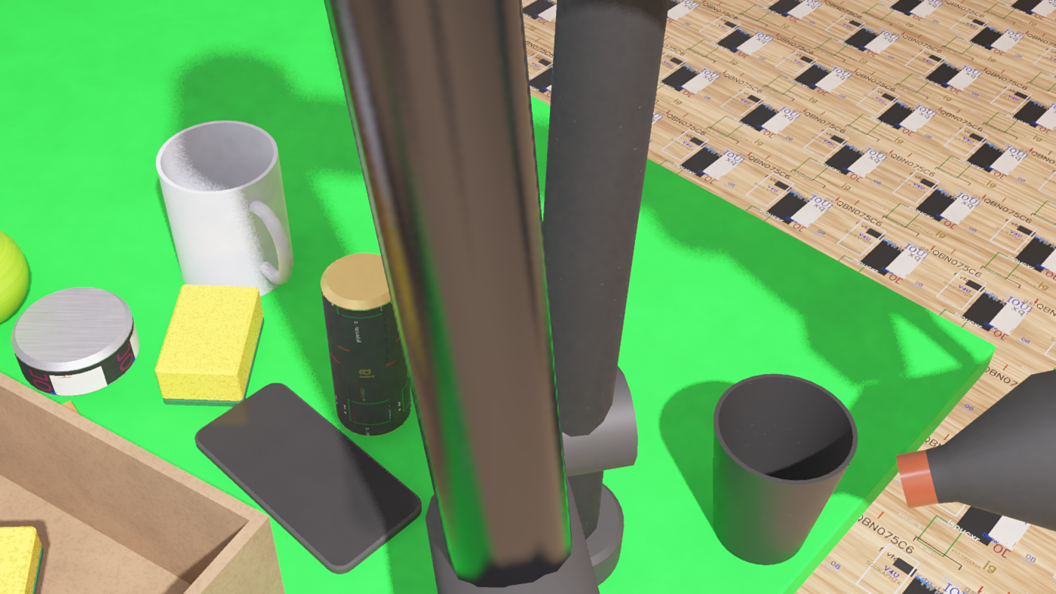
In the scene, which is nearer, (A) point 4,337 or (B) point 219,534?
(B) point 219,534

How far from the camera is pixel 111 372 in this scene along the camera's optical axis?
2.924ft

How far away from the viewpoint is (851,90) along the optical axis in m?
2.524

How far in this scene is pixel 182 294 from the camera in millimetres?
918

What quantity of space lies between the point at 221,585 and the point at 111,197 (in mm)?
499

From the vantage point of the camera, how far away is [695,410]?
0.898 m

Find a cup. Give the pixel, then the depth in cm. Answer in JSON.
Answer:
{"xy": [778, 446], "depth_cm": 81.8}

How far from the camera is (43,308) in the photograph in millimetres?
907

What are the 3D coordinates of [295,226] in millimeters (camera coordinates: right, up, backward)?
(-194, 59, -1032)

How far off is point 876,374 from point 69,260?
64.0cm

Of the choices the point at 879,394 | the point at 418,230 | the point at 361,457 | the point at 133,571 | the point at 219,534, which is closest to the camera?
the point at 418,230

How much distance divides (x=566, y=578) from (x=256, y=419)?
37.0 centimetres

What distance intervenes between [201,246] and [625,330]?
0.327 m

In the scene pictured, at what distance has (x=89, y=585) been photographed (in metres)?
0.779

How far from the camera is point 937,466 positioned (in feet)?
2.184

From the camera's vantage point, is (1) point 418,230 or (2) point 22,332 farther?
(2) point 22,332

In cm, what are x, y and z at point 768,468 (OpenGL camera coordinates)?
(16.1, -11.5, -83.1)

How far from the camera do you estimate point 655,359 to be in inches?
36.76

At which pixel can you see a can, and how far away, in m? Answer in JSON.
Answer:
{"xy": [75, 341], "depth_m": 0.884}
